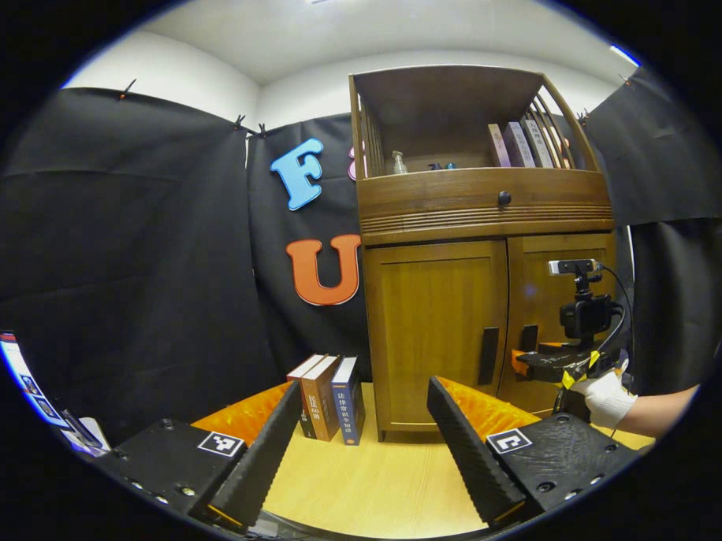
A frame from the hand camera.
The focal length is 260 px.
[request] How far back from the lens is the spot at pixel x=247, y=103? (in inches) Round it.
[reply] About 43 inches.
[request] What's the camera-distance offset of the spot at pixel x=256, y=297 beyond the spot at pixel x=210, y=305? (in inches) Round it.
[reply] About 9 inches.
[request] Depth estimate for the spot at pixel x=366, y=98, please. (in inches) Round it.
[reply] About 24 inches.
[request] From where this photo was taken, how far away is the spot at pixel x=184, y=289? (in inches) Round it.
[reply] About 28 inches.
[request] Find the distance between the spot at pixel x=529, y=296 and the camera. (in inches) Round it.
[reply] About 16 inches.
